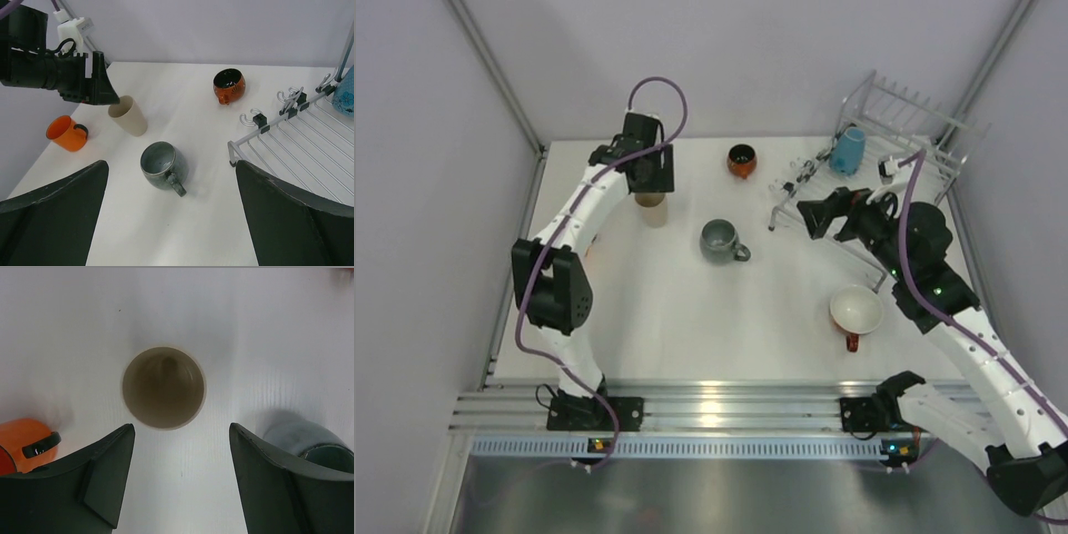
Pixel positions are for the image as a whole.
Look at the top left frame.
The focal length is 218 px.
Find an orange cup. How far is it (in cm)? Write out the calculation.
Location: (65, 132)
Edges: (51, 122), (84, 144)
Size in the image = sqrt((84 - 51)^2 + (144 - 122)^2) = 40 px
Real size ≈ 11.8 cm
Distance from the camera = focal length * real size / size in the image = 218 * 11.8 / 40 = 64.3 cm
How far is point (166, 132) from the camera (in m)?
0.60
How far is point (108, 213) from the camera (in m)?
0.52
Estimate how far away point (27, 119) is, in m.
0.74
